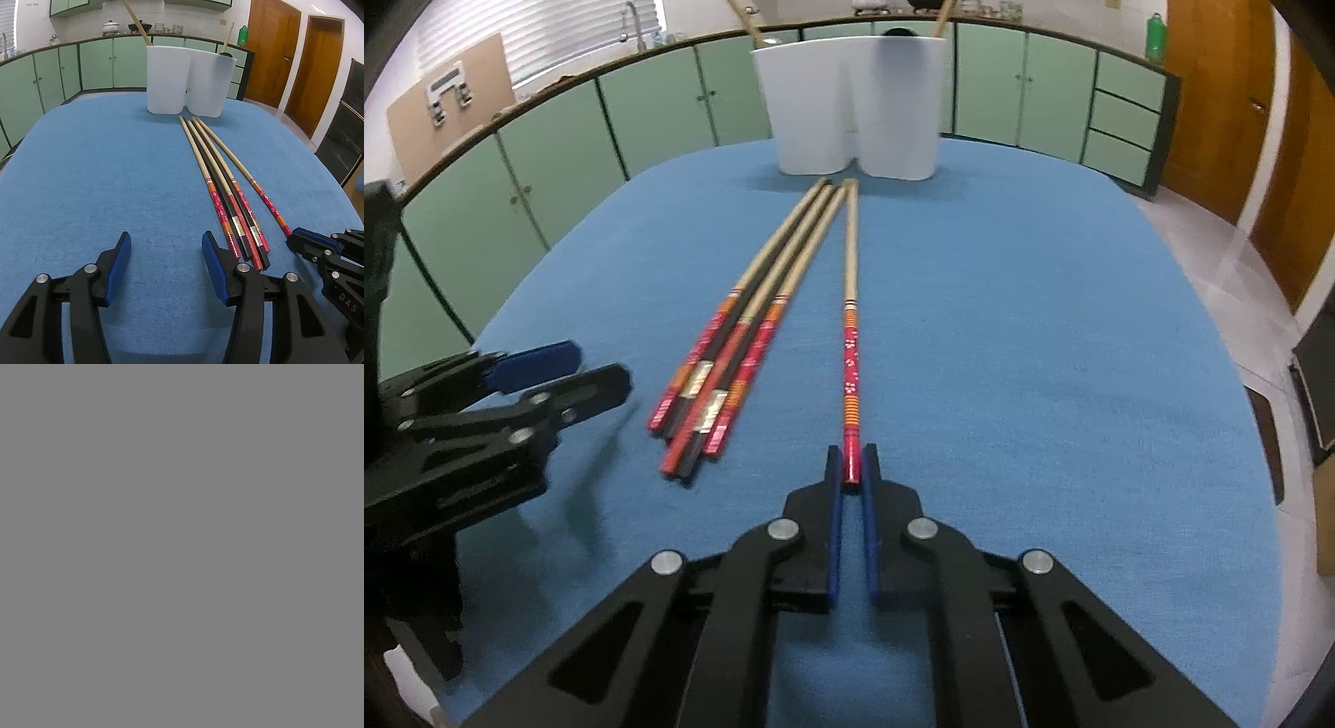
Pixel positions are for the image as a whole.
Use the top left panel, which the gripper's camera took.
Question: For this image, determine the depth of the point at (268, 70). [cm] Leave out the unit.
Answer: 201.9

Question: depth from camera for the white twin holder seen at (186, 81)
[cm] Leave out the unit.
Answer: 24.9

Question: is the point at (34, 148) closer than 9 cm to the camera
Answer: No

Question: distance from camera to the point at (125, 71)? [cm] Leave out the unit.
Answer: 168.5

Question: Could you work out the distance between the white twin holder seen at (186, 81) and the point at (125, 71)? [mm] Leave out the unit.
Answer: 1974

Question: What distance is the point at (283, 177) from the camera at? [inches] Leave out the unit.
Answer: 8.9

